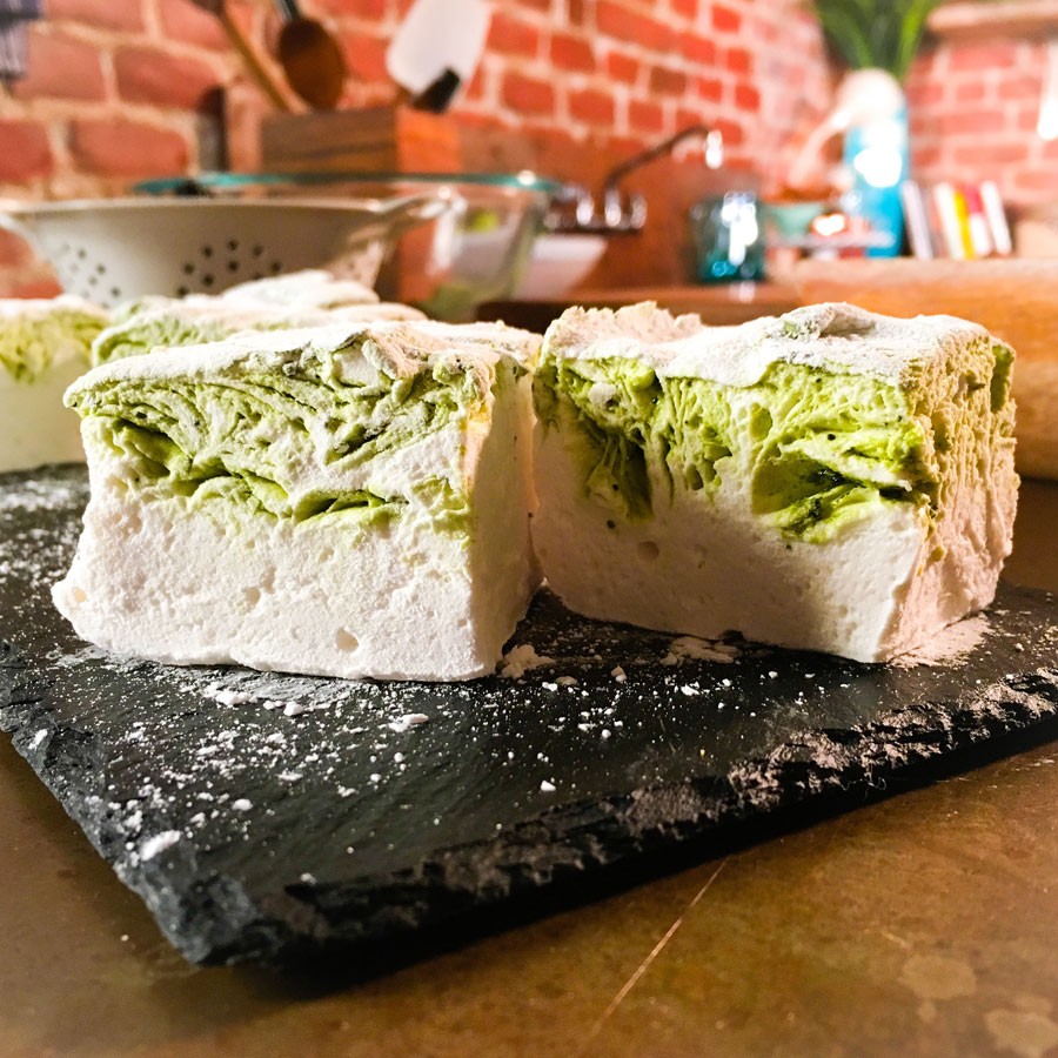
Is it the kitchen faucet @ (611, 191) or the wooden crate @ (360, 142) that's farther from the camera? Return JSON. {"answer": "kitchen faucet"}
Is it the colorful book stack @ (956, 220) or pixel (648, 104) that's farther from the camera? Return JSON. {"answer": "colorful book stack @ (956, 220)"}
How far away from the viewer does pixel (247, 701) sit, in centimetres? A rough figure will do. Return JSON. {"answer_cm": 105}
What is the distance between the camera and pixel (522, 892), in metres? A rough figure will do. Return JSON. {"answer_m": 0.92}
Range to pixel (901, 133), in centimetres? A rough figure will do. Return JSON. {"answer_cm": 294}
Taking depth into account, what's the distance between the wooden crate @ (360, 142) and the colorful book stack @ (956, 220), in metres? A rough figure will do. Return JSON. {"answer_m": 1.44}
